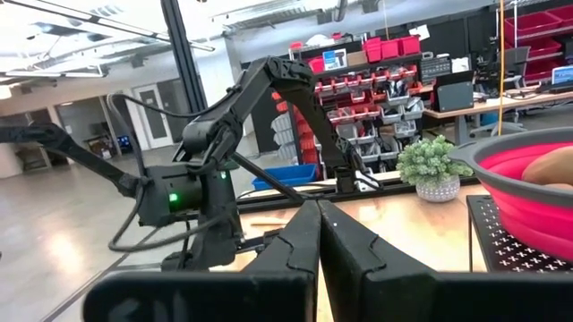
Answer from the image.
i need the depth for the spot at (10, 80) approximately 183.2 in
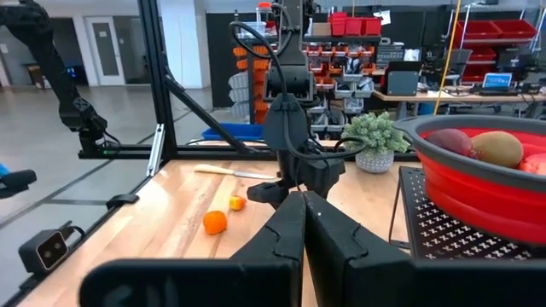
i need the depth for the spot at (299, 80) approximately 16.8 in
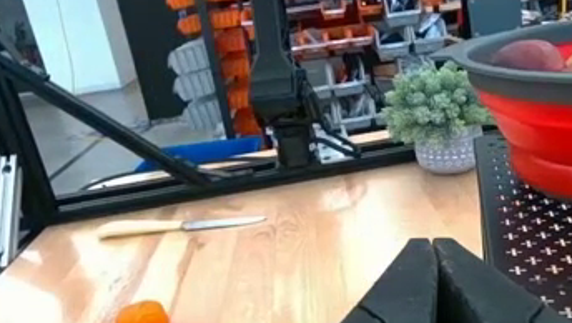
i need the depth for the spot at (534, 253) approximately 9.3 in
